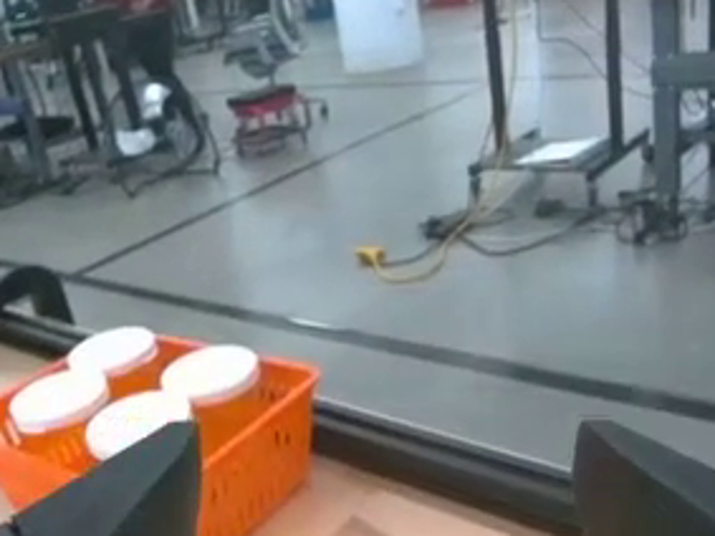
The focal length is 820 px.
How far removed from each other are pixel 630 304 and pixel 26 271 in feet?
6.553

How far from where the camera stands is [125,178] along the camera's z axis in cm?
459.8

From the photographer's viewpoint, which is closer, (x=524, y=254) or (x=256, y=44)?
(x=524, y=254)

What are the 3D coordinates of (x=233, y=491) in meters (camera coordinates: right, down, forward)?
(-0.053, 0.095, 0.342)

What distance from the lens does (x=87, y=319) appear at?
291.1 centimetres

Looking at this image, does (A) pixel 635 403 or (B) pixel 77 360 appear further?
(A) pixel 635 403

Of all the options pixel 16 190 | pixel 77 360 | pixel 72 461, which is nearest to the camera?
pixel 72 461

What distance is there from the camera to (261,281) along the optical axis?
9.806 feet

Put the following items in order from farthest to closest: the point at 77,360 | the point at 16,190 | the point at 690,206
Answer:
the point at 16,190 → the point at 690,206 → the point at 77,360

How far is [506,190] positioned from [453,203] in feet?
0.755

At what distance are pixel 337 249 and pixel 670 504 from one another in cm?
309.2

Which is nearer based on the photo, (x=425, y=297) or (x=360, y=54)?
(x=425, y=297)

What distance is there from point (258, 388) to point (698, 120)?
2.980m

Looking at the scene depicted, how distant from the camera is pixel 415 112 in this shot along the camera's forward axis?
4.788m

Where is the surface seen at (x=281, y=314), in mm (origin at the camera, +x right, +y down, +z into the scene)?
(-250, 155, 2672)

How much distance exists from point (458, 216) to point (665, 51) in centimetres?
92.3

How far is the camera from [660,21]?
2.763 metres

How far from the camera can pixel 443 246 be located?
3.020 metres

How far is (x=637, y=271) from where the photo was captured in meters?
2.553

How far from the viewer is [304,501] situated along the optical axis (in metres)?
0.385

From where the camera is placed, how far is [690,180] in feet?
10.034

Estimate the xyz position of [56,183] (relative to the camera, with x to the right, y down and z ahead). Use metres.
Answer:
(-1.801, -0.503, 4.841)

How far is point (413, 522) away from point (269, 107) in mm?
4545
